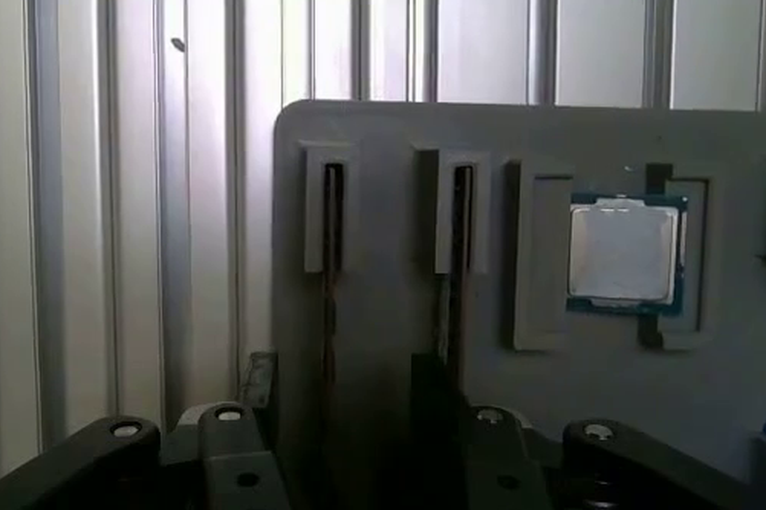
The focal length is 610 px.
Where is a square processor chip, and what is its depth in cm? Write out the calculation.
Pixel: (626, 237)
Opposite edges: (625, 314), (629, 196)
Apparent size = √((629 - 625)² + (314 - 196)²) = 118 px
Physical size ≈ 3.7 cm
Distance = focal length · physical size / apparent size = 610 · 3.7 / 118 = 19.1 cm
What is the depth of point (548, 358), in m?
0.194
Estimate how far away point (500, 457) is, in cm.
9.4
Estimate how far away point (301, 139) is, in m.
0.184
